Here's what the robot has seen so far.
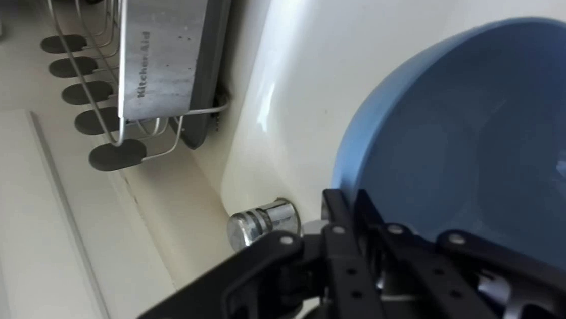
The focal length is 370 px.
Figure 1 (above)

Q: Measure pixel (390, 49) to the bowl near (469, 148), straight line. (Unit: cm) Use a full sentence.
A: From pixel (390, 49) to the bowl near (469, 148) it is 17.6 cm.
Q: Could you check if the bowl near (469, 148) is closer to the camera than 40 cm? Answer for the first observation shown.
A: yes
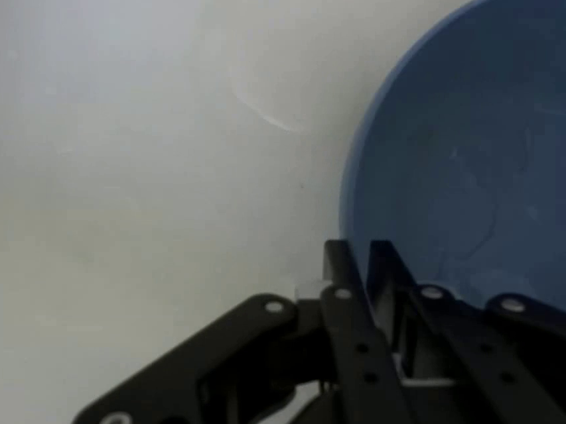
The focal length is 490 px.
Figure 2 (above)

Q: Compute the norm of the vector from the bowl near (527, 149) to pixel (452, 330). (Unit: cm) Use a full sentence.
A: The distance from the bowl near (527, 149) to pixel (452, 330) is 14.4 cm.
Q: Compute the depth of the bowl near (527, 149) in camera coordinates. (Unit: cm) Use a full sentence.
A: The bowl near (527, 149) sits 21.8 cm from the camera.
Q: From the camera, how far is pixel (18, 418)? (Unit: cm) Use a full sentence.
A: Relative to the camera, pixel (18, 418) sits at a depth of 24.4 cm.
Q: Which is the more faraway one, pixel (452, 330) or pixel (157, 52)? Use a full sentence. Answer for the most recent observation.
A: From the camera's viewpoint, the farther of pixel (452, 330) and pixel (157, 52) is pixel (157, 52).
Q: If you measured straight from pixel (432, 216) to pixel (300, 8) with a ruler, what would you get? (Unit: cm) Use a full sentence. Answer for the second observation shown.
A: The actual distance between pixel (432, 216) and pixel (300, 8) is close to 11.3 cm.
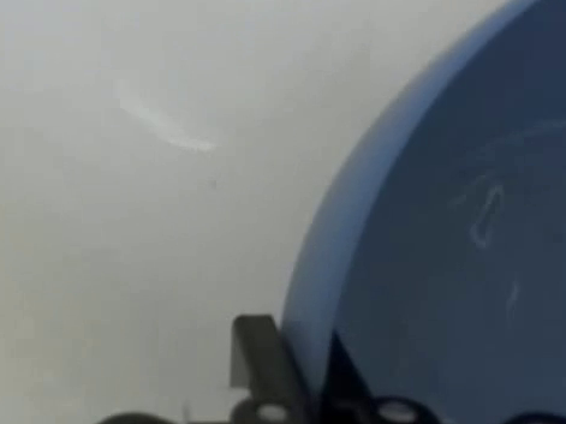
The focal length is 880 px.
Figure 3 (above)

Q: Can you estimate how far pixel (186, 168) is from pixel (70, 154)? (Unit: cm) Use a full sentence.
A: The straight-line distance between pixel (70, 154) and pixel (186, 168) is 3.5 cm.
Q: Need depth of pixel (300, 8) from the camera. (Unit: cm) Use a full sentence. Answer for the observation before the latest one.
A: In camera coordinates, pixel (300, 8) has a depth of 22.6 cm.
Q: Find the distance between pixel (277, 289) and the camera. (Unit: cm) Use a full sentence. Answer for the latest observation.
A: Pixel (277, 289) lies at roughly 27.1 cm from the camera.
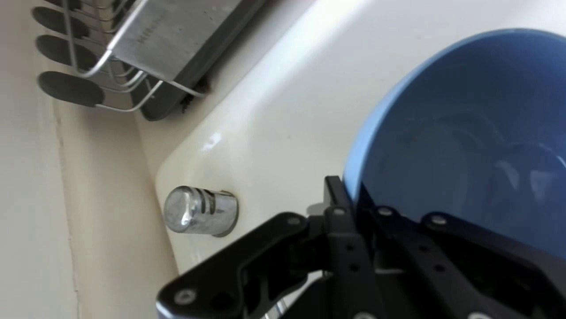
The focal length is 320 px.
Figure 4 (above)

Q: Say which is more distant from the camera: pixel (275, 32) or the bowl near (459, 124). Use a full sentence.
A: Of pixel (275, 32) and the bowl near (459, 124), the one farther from the camera is pixel (275, 32).
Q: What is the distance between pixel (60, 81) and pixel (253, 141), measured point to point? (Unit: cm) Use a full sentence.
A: Taking depth into account, pixel (60, 81) and pixel (253, 141) are 19.7 cm apart.
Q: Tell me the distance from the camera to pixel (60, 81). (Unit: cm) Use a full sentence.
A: The camera depth at pixel (60, 81) is 31.9 cm.
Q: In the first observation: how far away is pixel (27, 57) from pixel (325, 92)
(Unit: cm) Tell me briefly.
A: Straight-line distance, pixel (325, 92) to pixel (27, 57): 54.5 cm.
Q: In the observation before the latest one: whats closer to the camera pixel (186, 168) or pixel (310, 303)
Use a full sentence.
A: Between pixel (186, 168) and pixel (310, 303), the one more in the foreground is pixel (310, 303).
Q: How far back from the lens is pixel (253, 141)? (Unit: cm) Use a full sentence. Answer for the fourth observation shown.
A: Pixel (253, 141) is at a depth of 34.0 cm.
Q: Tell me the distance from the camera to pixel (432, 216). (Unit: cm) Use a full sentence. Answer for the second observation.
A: Pixel (432, 216) has a depth from the camera of 21.8 cm.
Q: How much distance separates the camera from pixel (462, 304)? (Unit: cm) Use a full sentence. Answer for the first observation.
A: In camera coordinates, pixel (462, 304) has a depth of 8.3 cm.
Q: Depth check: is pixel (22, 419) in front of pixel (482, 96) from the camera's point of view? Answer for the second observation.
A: no
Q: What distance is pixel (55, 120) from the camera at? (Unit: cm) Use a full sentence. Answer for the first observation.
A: The distance from the camera to pixel (55, 120) is 53.4 cm.
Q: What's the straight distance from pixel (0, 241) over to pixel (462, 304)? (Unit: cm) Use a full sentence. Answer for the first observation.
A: The segment joining pixel (0, 241) and pixel (462, 304) has a length of 44.4 cm.
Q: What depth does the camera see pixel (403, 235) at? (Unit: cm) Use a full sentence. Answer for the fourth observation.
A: By my estimate, pixel (403, 235) is 10.5 cm from the camera.
